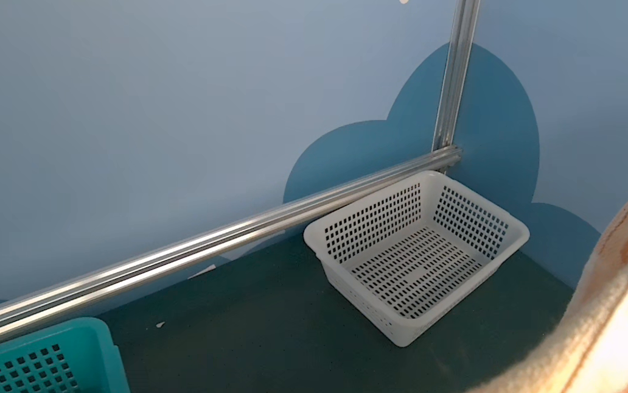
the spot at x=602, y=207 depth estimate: 63.5 cm
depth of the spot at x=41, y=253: 63.5 cm
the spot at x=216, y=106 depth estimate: 65.0 cm
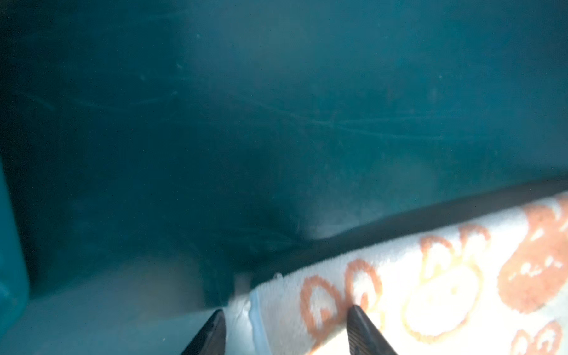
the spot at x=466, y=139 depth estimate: 10.8 cm
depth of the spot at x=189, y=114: 9.1 cm
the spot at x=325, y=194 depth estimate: 10.2 cm
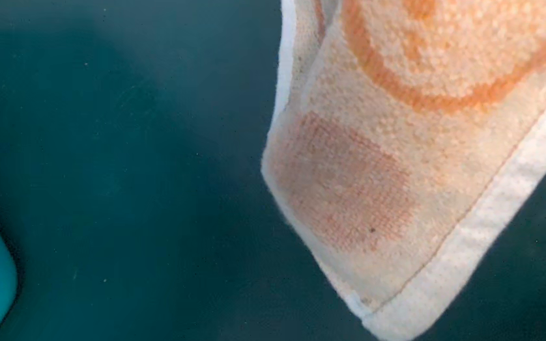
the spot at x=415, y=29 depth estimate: 8.0 cm
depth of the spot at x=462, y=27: 7.5 cm
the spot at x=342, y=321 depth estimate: 14.7 cm
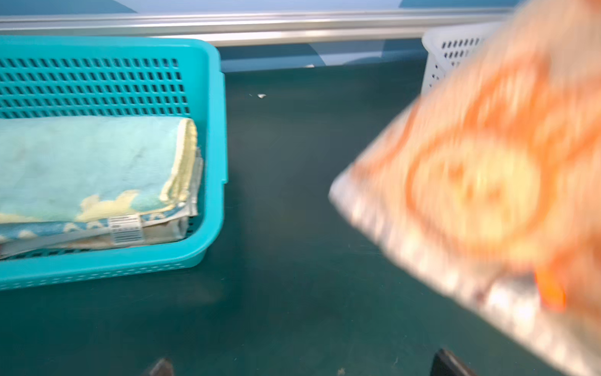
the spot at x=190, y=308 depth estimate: 24.7 cm
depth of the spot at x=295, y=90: 43.8 cm
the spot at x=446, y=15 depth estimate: 46.7 cm
